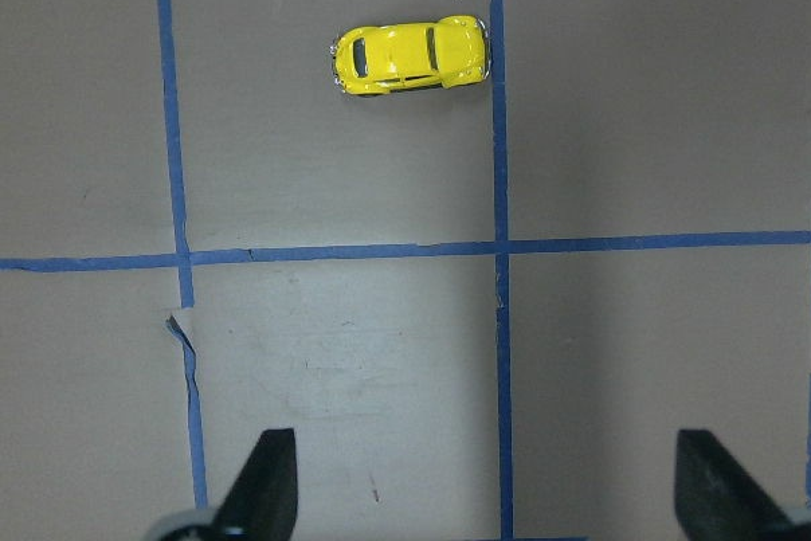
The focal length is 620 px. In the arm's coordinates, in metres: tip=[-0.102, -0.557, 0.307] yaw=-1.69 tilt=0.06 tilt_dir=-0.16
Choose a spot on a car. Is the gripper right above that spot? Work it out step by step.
Car: pixel (377, 61)
Spot straight below the gripper: (452, 274)
Gap right in the picture ≈ -0.048 m
Gap up in the picture ≈ 0.151 m
Picture right, in the arm's axes = (cos(yaw), sin(yaw)) = (cos(-1.69), sin(-1.69)) = (-0.119, -0.993)
Picture up, in the arm's axes = (-sin(yaw), cos(yaw)) = (0.993, -0.119)
Move = gap right × picture right + gap up × picture up = -0.048 × (-0.119, -0.993) + 0.151 × (0.993, -0.119) = (0.156, 0.030) m
Target = tip + move = (-0.102, -0.557) + (0.156, 0.030) = (0.054, -0.527) m
Distance to move = √(0.156² + 0.030²) = 0.159 m
Lined up (within 0.02 m)? 0.159 ≥ 0.02, so no
